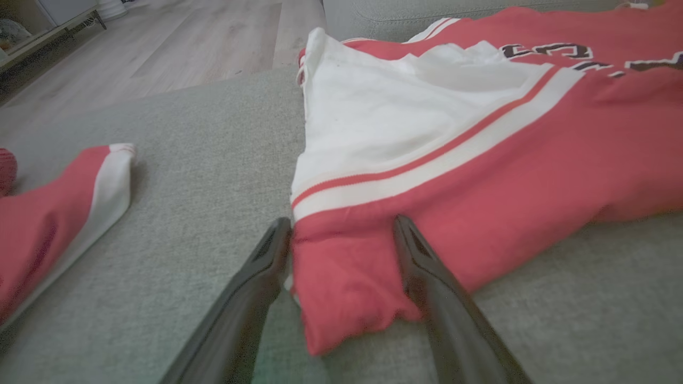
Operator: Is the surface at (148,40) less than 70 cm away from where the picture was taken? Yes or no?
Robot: no
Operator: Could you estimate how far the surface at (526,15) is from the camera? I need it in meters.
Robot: about 0.207 m
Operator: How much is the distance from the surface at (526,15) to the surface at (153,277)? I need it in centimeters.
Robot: about 31.2 cm
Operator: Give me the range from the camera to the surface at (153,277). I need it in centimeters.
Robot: about 10.1 cm
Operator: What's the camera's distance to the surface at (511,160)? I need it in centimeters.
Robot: about 10.2 cm
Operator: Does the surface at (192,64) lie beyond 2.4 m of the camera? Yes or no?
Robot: no
